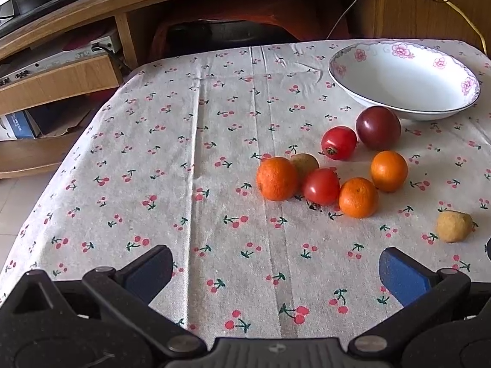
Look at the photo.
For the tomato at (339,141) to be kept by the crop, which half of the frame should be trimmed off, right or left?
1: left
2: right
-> 1
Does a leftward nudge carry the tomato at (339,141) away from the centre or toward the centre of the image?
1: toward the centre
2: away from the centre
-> 1
